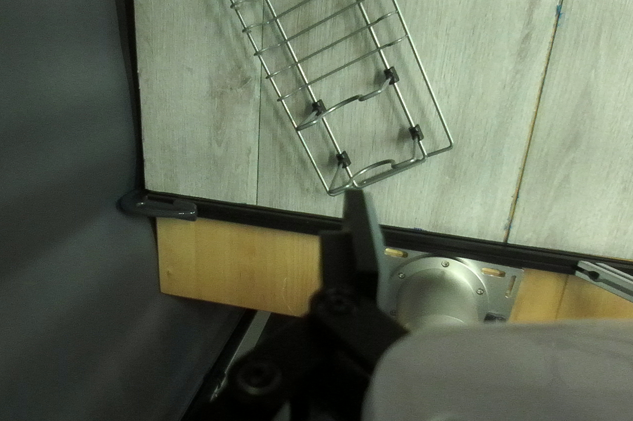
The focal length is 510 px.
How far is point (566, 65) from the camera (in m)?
0.522
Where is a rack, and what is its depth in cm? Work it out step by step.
Pixel: (323, 24)
Opposite edges: (269, 82), (406, 25)
Apparent size = √((406 − 269)² + (82 − 25)²) = 148 px
Actual size ≈ 16.6 cm
Distance from the camera = focal length × actual size / apparent size = 510 × 16.6 / 148 = 57.2 cm
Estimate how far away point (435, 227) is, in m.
0.615
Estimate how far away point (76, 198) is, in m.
0.556
